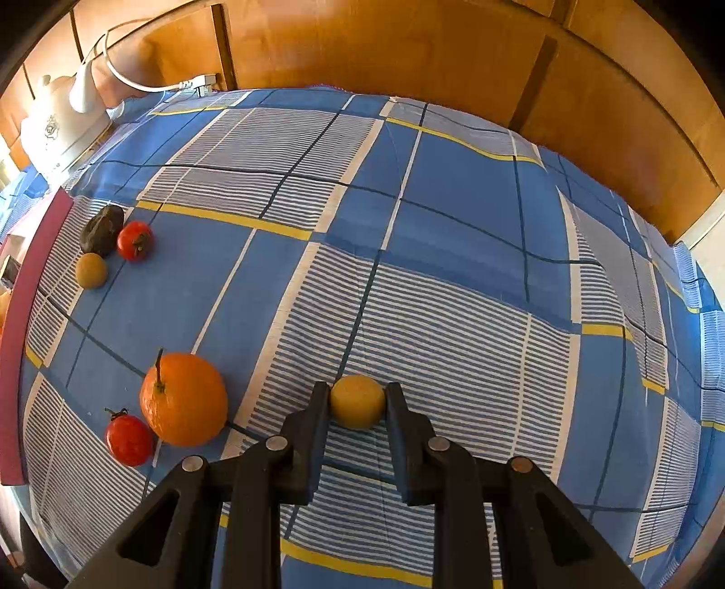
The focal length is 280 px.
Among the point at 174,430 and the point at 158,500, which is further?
the point at 174,430

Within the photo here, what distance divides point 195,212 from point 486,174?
0.22 metres

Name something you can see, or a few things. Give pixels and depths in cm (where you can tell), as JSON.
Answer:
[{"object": "small yellow fruit", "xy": [358, 401], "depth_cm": 10.7}, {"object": "small tan fruit", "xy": [91, 270]}, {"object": "dark fruit", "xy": [102, 229]}, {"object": "red tomato", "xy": [129, 440]}]

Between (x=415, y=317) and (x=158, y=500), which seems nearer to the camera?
(x=158, y=500)

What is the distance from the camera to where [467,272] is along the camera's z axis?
151mm

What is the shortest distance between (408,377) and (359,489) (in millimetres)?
57

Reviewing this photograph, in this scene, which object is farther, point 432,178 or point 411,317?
point 432,178

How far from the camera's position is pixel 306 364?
0.415 ft

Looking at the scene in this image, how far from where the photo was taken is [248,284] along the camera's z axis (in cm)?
14.2

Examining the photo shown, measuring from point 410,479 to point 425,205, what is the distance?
0.518ft

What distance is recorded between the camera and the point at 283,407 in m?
0.12

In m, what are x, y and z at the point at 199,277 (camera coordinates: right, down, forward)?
(-0.091, -0.022, 0.142)

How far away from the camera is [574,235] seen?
0.15m

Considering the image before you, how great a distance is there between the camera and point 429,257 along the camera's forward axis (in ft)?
0.50

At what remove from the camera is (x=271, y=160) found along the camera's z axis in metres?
0.18

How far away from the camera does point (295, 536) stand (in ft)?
0.30

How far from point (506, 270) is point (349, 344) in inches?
4.24

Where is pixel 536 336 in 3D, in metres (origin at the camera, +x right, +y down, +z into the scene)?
(0.105, 0.012, 0.139)
